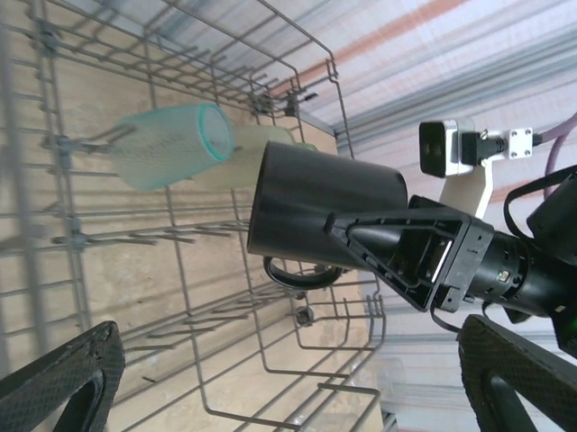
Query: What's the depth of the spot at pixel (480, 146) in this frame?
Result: Around 0.235 m.
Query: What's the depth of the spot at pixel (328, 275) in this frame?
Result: Around 0.296 m.
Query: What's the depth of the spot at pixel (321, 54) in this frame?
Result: Around 0.629 m.
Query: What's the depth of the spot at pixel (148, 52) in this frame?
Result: Around 0.470 m.
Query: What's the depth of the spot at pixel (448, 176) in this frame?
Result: Around 0.255 m.
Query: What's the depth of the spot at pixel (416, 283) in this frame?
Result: Around 0.215 m.
